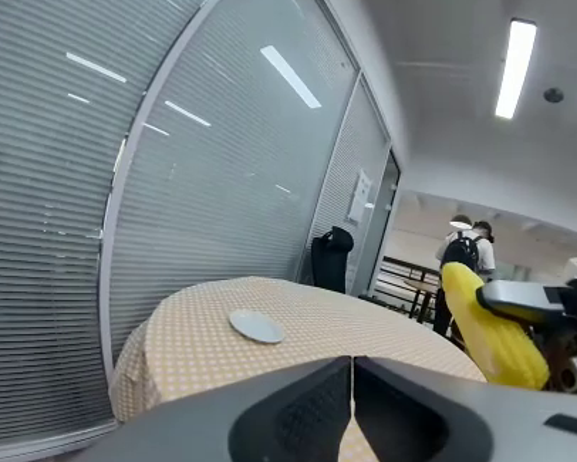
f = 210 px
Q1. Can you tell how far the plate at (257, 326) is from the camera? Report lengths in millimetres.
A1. It's roughly 529 millimetres from the lens.

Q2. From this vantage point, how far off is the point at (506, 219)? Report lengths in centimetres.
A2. It's about 225.3 centimetres away.

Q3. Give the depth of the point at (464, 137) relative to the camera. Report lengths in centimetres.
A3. That's 242.1 centimetres.

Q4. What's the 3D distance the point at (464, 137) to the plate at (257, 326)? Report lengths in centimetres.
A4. Approximately 365.2 centimetres.

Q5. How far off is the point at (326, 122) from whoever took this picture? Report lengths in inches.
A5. It's about 51.1 inches away.

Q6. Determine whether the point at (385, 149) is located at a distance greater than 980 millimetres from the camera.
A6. Yes.

